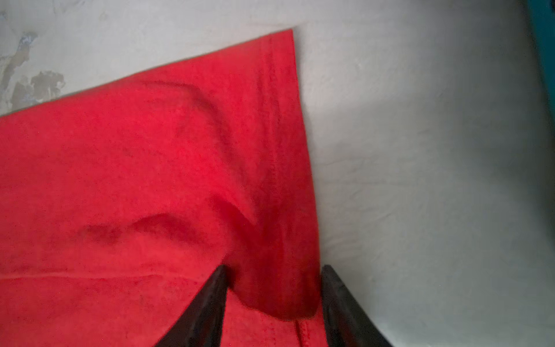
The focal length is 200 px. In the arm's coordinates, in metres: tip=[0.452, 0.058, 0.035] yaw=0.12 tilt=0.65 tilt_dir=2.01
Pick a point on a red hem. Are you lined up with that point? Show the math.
Red hem: at (276, 288)
Spot straight below the gripper: (276, 275)
Offset right in the image ≈ 0.000 m
Offset up in the image ≈ -0.006 m
Image right, in the arm's axes = (cos(yaw), sin(yaw)) = (cos(0.12), sin(0.12)) = (0.993, 0.120)
Image up, in the arm's axes = (-sin(yaw), cos(yaw)) = (-0.120, 0.993)
Move = offset right × image right + offset up × image up = 0.000 × (0.993, 0.120) + (-0.006) × (-0.120, 0.993) = (0.001, -0.006) m
Target = tip + move = (0.452, 0.058) + (0.001, -0.006) = (0.453, 0.052) m
Distance to move = √(0.001² + (-0.006)²) = 0.006 m
Lined up (within 0.02 m)? 0.006 < 0.02, so yes
